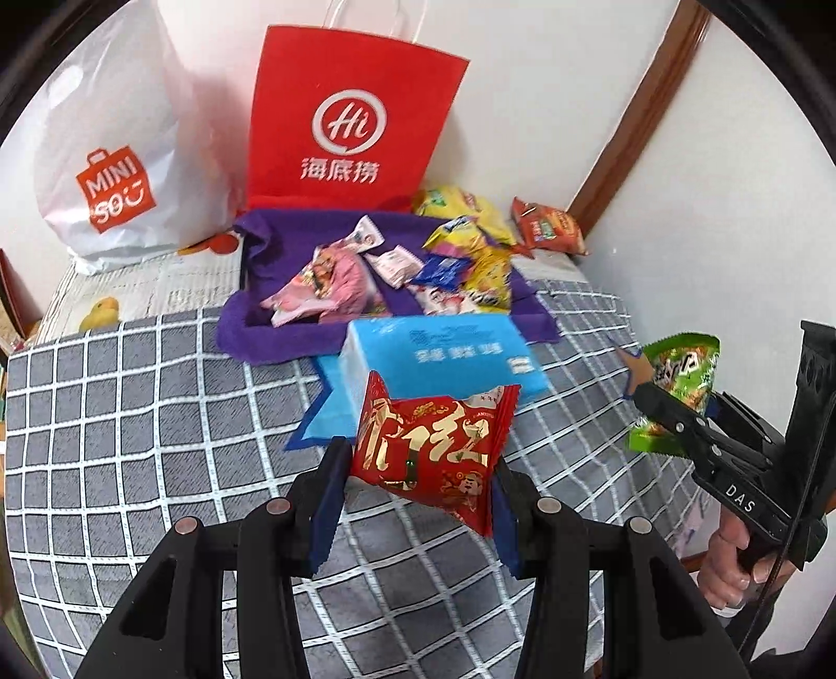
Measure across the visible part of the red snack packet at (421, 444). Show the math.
True span ≈ 4.8 cm
Edges: (357, 432), (498, 460)
Span in the image = √((498 - 357)² + (460 - 432)²) = 144 px
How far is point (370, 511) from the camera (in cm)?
20.9
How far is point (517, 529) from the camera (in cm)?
6.8
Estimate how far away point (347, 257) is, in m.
0.271
